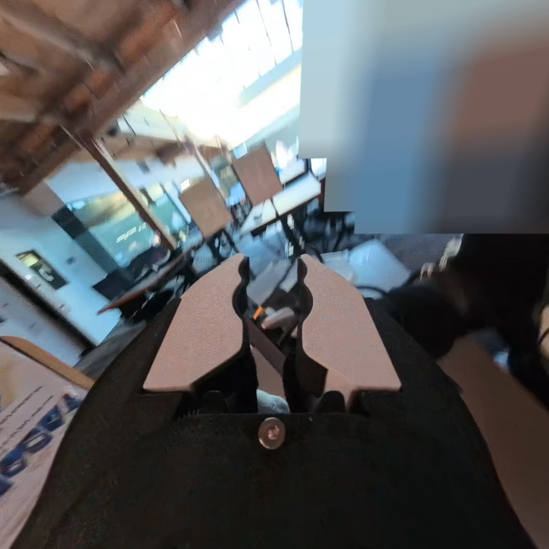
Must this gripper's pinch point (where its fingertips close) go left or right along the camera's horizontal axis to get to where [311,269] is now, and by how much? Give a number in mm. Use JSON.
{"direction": "right", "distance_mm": 18}

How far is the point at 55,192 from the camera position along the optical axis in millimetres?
4376

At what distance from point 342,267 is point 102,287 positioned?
3082 mm

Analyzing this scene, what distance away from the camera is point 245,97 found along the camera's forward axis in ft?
15.939

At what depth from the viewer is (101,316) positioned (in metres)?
4.607

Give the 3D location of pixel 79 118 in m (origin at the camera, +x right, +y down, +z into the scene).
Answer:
(-3.125, -2.490, 3.683)

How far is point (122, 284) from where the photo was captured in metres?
2.929

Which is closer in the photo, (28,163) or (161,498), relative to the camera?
(161,498)

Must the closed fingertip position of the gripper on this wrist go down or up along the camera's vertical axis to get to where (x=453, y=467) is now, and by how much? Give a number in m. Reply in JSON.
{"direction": "down", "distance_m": 0.049}

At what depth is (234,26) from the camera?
374.9cm

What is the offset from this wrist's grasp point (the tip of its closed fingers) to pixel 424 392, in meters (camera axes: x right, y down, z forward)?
(0.040, 0.041, -0.083)

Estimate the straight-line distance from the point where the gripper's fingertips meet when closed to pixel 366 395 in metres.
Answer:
0.096

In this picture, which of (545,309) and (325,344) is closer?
(325,344)

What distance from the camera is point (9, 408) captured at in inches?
13.14

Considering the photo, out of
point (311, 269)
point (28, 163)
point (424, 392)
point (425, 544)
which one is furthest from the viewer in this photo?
point (28, 163)

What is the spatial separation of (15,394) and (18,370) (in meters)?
0.037

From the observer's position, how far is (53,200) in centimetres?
441.5

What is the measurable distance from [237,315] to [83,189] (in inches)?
260.38

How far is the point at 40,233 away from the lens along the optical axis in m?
4.411

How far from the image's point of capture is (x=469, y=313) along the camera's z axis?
0.360 m

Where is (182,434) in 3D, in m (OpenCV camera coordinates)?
(-0.020, 0.034, 0.049)

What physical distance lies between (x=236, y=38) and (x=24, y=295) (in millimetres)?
5548

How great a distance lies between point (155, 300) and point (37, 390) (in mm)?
2743

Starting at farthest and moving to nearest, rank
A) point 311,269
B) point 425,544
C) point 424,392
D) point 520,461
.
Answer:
point 520,461 > point 311,269 > point 424,392 > point 425,544

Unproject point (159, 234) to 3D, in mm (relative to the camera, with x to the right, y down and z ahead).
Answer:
(-2276, -787, 4577)

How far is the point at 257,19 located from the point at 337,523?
216.59 inches

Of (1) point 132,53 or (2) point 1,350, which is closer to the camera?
(2) point 1,350
